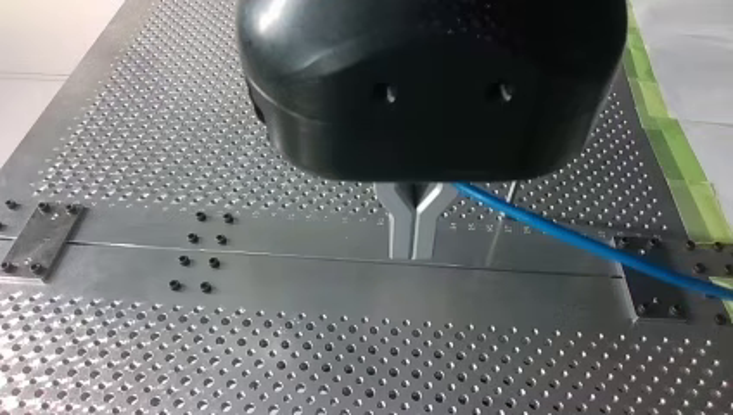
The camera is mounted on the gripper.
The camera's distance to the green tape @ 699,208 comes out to 59.8 cm.
